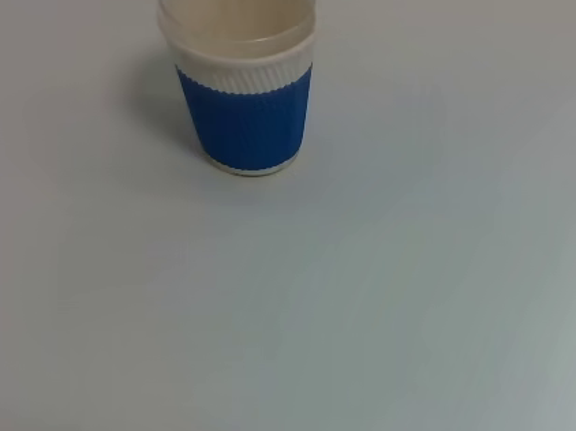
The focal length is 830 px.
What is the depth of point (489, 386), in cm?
32.2
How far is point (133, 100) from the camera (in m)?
0.393
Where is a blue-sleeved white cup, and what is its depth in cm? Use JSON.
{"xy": [245, 85], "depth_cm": 32.4}
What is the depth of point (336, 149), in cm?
39.2
